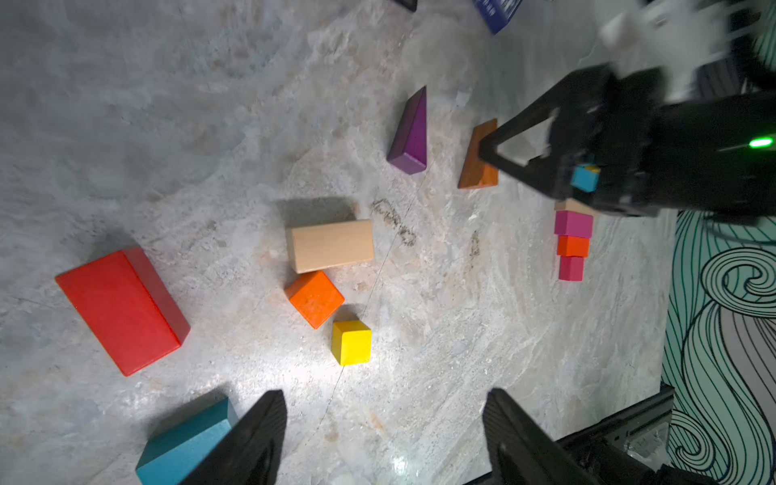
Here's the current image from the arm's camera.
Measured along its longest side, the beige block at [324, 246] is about 6.0 cm.
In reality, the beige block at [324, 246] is 2.8 cm wide.
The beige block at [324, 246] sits 18.9 cm from the camera.
